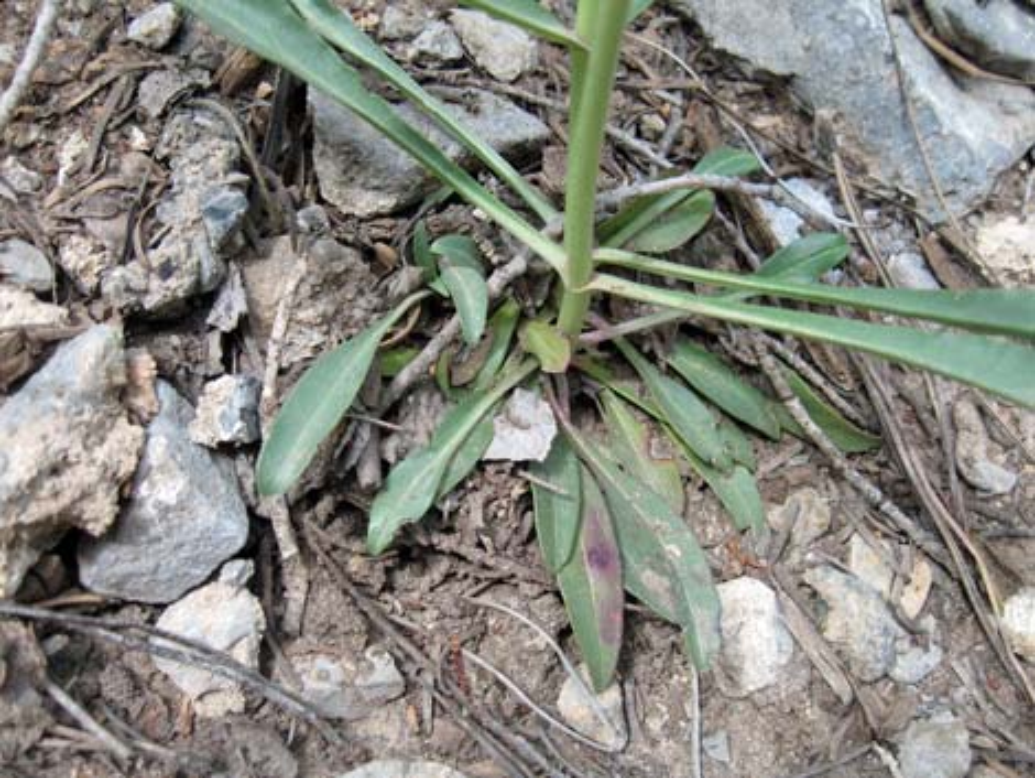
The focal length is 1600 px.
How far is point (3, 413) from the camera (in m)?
0.358
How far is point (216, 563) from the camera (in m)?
0.373
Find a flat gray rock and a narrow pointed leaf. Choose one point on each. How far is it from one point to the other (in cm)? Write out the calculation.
Flat gray rock: pixel (388, 166), depth ≈ 41.4 cm
Narrow pointed leaf: pixel (657, 554), depth ≈ 39.5 cm
Offset across the image ≈ 12.0 cm
Depth offset = 41.4 - 39.5 = 1.9 cm
Distance = √(offset across the image² + depth offset²) = √(12.0² + 1.9²) = 12.1 cm
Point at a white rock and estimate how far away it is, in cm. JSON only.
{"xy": [219, 633], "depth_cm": 36.5}
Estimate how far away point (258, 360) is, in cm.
39.6
